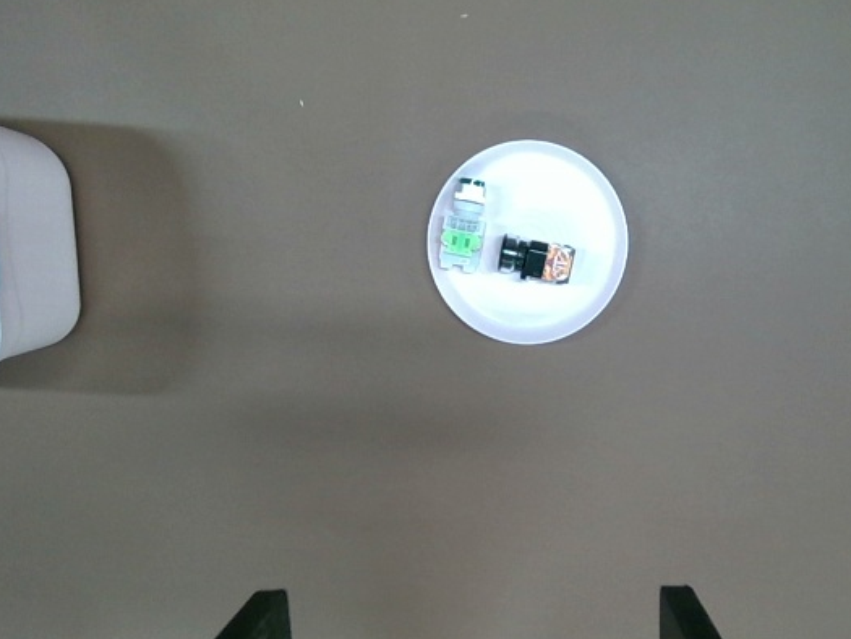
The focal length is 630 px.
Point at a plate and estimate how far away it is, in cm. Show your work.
Location: (550, 197)
Endpoints: (456, 171), (599, 314)
Apparent span = √((599 − 456)² + (314 − 171)²) = 202 px
Real span ≈ 18.5 cm
Distance from the camera = focal length × real span / apparent span = 630 × 18.5 / 202 = 57.7 cm
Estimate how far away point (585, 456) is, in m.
0.63
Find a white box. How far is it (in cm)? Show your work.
Location: (34, 234)
Endpoints: (36, 140), (36, 347)
Apparent span = 347 − 140 = 207 px
Real span ≈ 18.3 cm
Distance from the camera = focal length × real span / apparent span = 630 × 18.3 / 207 = 55.7 cm
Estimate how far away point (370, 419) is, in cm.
62.9
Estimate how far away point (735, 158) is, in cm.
57.1
